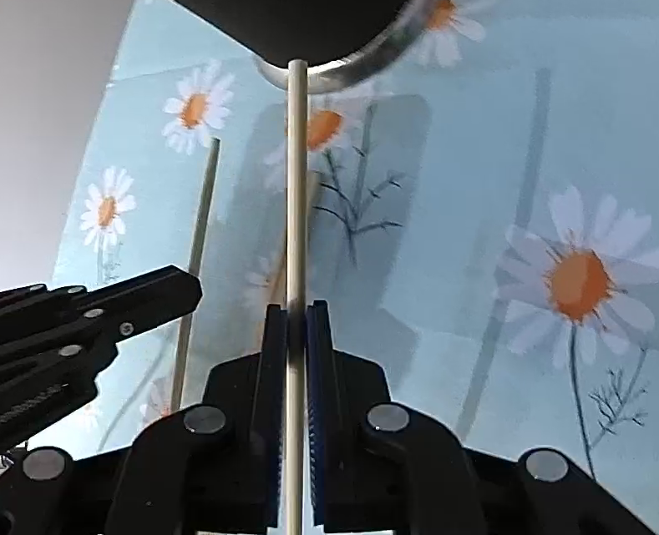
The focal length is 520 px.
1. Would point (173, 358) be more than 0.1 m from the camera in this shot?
yep
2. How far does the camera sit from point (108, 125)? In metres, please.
approx. 0.343 m
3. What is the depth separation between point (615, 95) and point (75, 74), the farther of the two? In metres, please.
approx. 1.118 m
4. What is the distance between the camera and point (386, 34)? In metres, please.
approx. 0.207 m
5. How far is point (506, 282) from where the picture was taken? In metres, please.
approx. 0.175 m
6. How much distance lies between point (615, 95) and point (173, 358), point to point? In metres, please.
approx. 0.242 m
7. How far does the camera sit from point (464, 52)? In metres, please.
approx. 0.194 m
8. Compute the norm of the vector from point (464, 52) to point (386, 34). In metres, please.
approx. 0.036 m
